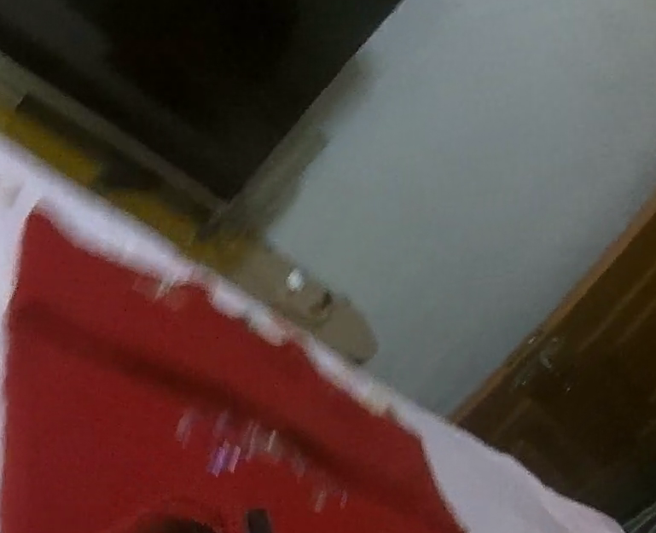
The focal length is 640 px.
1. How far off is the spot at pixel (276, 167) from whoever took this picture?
about 4.2 feet
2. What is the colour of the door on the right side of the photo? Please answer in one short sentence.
The door is brown.
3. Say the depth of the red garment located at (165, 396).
about 1.3 feet
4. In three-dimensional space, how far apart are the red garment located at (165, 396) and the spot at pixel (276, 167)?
about 3.0 feet
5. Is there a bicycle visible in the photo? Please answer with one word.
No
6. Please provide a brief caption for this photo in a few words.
Red fabric on a white sheet
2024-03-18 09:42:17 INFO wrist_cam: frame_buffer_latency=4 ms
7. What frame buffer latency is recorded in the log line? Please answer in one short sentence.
The recorded frame buffer latency is 4 ms.
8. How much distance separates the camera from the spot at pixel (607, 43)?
about 5.0 feet
